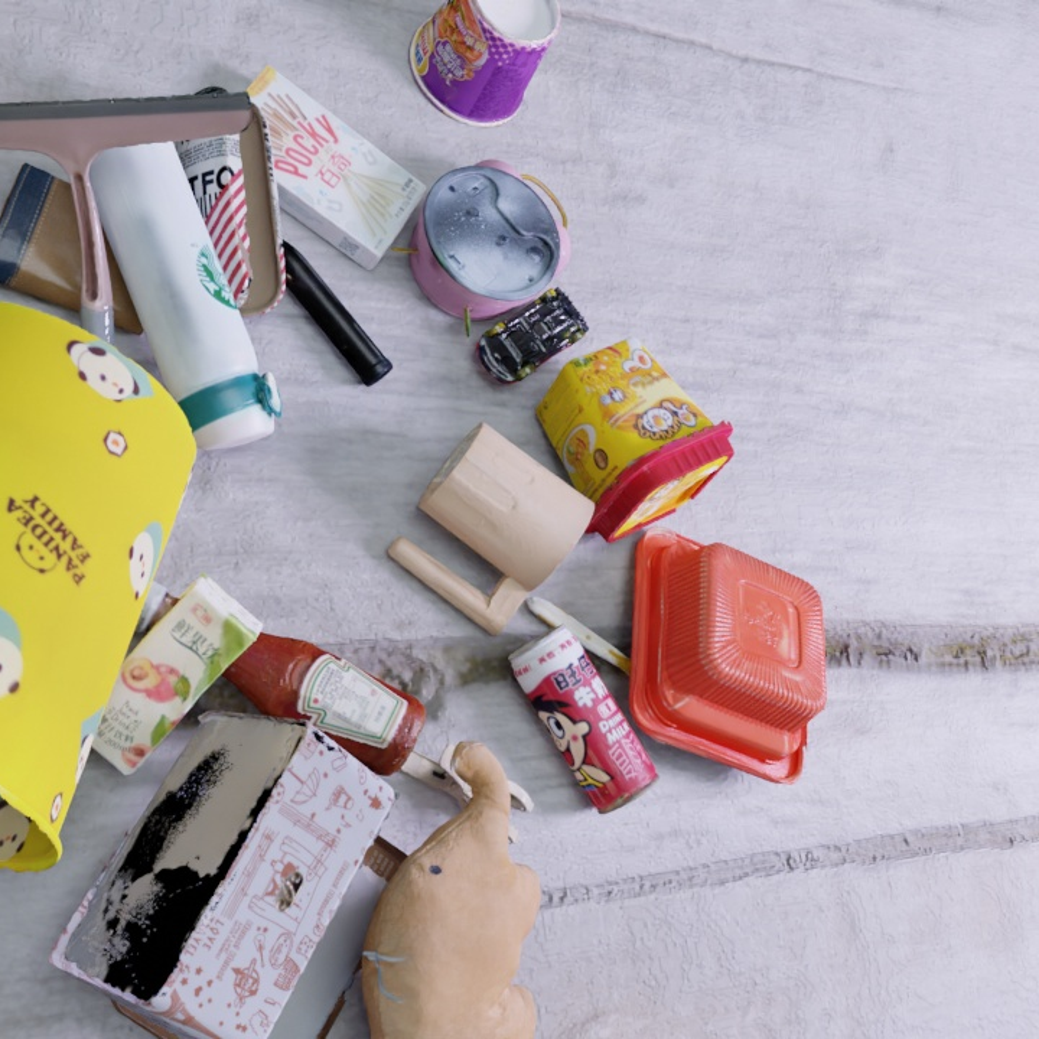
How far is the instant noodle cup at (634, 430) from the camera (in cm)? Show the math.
Edges: (589, 352), (671, 513)
Actual span ≈ 14.1 cm
Span in pixels = √((671 - 589)² + (513 - 352)²) = 181 px
Focal length ≈ 1320 px
Depth = focal length · actual span / span in pixels = 1320 · 14.1 / 181 = 102.8 cm
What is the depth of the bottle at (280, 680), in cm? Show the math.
Edges: (144, 605), (416, 745)
Actual span ≈ 20.2 cm
Span in pixels = √((416 - 144)² + (745 - 605)²) = 306 px
Depth = focal length · actual span / span in pixels = 1320 · 20.2 / 306 = 87.1 cm
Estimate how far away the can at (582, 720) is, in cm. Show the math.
Edges: (532, 641), (629, 801)
Actual span ≈ 13.7 cm
Span in pixels = √((629 - 532)² + (801 - 641)²) = 187 px
Depth = focal length · actual span / span in pixels = 1320 · 13.7 / 187 = 96.7 cm
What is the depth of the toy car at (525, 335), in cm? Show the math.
Edges: (483, 369), (575, 305)
Actual span ≈ 9.0 cm
Span in pixels = √((575 - 483)² + (369 - 305)²) = 112 px
Depth = focal length · actual span / span in pixels = 1320 · 9.0 / 112 = 106.1 cm
